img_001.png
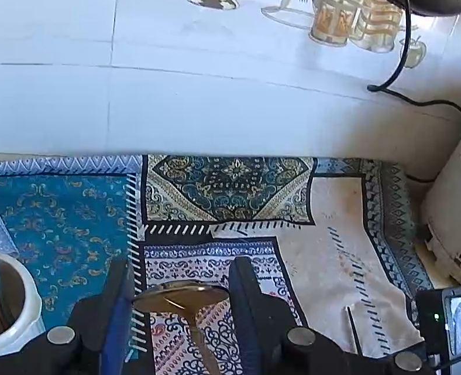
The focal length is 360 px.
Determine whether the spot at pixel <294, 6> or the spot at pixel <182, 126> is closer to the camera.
the spot at pixel <294, 6>
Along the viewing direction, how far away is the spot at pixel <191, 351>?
approx. 0.327 m
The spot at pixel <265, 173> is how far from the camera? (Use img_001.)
approx. 0.489 m
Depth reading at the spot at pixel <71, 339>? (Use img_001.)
approx. 0.071 m
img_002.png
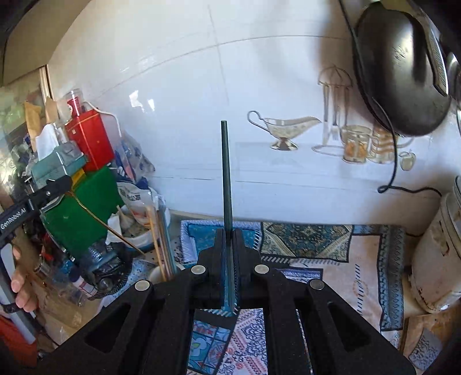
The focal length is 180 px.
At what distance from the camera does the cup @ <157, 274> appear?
approx. 0.330 m
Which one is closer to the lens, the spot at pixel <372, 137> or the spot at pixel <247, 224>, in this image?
the spot at pixel <372, 137>
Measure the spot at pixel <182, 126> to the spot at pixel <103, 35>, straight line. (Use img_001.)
approx. 0.148 m
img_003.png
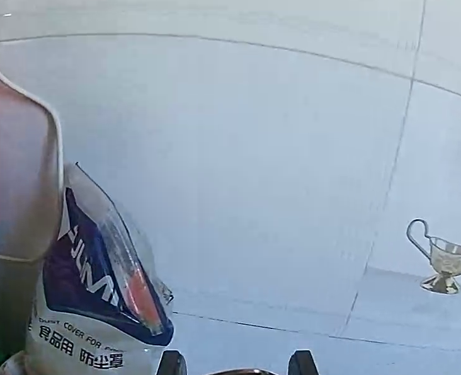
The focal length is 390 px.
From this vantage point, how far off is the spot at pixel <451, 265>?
approx. 0.372 m
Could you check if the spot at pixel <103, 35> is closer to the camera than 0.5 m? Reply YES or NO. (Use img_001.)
YES
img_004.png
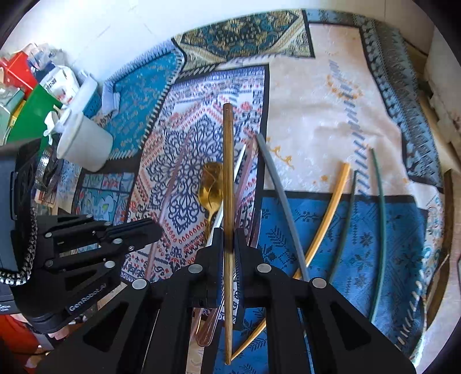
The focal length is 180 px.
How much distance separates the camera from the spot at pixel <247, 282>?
approx. 0.071 m
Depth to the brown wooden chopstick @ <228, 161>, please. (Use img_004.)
approx. 0.123 m
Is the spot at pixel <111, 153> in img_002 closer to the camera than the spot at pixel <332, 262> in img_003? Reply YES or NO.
NO
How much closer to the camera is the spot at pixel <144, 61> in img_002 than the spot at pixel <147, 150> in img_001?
0.160 m
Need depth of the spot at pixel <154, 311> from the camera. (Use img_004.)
approx. 0.060 m
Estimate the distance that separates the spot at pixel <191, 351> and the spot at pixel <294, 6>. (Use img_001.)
approx. 0.376 m
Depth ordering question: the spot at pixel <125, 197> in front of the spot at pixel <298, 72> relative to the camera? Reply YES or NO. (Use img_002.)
NO
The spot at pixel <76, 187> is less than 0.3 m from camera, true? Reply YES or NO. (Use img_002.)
NO
